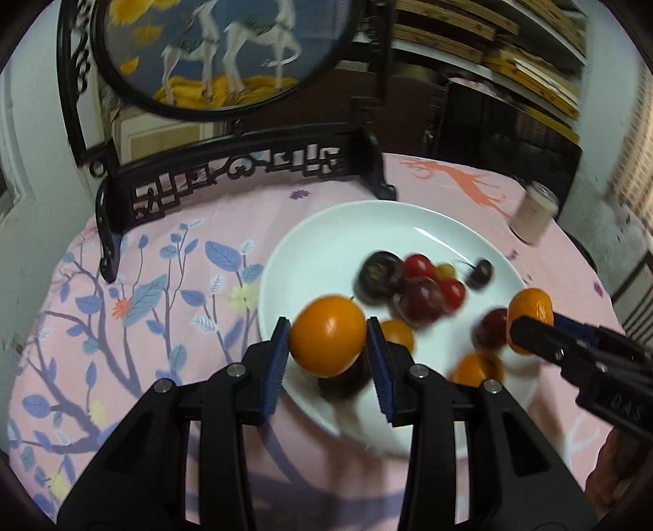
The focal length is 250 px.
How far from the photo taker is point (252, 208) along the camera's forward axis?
0.302 m

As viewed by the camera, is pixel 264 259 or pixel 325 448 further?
pixel 264 259

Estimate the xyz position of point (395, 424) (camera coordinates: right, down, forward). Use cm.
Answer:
(2.2, 5.2, 6.4)

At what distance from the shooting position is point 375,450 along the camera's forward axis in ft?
0.346

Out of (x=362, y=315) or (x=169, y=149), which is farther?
(x=169, y=149)

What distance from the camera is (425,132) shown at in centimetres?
93.9

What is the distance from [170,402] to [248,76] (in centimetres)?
29.0

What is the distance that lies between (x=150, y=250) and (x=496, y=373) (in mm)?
349

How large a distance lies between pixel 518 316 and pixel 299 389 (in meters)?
0.141

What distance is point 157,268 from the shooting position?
222 millimetres

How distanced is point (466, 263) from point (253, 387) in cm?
25.5

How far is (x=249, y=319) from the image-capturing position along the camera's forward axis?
0.192m

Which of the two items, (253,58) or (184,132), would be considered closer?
(253,58)

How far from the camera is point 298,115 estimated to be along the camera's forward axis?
0.893m

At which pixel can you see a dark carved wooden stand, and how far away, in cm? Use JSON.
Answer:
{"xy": [245, 168], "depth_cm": 29.2}

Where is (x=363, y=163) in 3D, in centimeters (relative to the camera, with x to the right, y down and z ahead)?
(5.3, -13.7, 34.1)

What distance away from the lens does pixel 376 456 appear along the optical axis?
12.8 centimetres

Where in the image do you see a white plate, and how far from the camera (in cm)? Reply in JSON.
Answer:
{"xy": [326, 229], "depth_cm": 24.6}

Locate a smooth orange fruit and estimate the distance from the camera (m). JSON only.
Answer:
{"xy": [327, 335], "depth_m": 0.102}

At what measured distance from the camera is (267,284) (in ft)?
0.597
